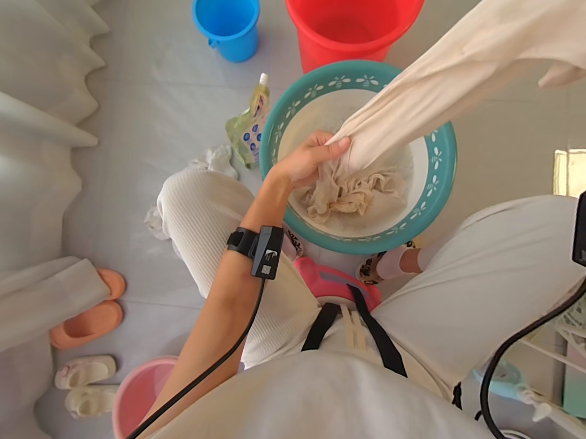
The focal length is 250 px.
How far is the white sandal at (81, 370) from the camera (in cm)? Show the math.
Opposite edges: (54, 378), (116, 362)
Physical size ≈ 20.6 cm
Size in the image = √((116 - 54)² + (378 - 362)²) = 64 px
Depth = focal length × physical size / size in the image = 250 × 20.6 / 64 = 80.5 cm
